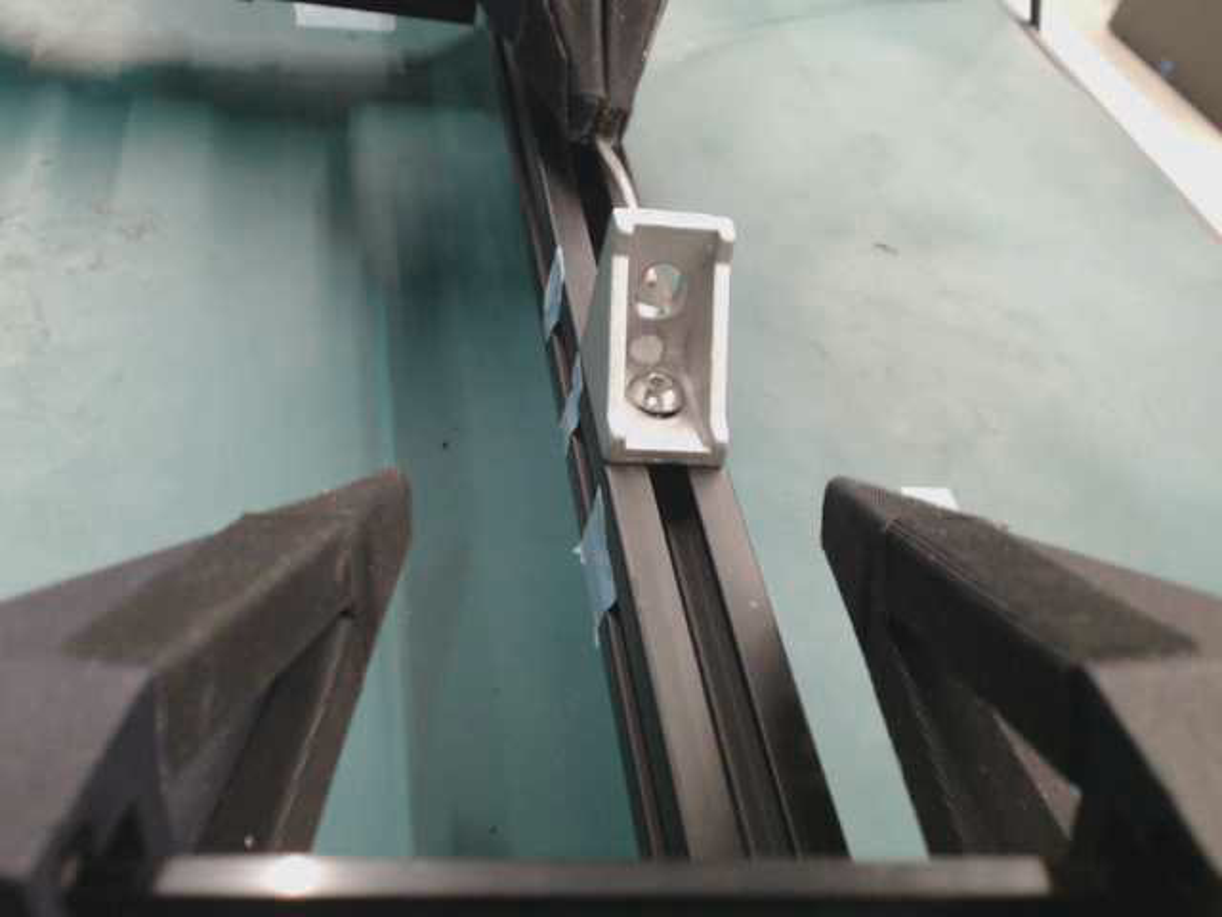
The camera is 6.3 in above the table.
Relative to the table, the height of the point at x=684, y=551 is 1.3 in.
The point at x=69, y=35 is 0.0 in above the table.
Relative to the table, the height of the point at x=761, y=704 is 1.5 in.
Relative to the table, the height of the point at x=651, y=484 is 1.4 in.
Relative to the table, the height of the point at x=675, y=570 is 1.3 in.
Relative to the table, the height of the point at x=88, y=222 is 0.0 in.
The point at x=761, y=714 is 1.5 in above the table.
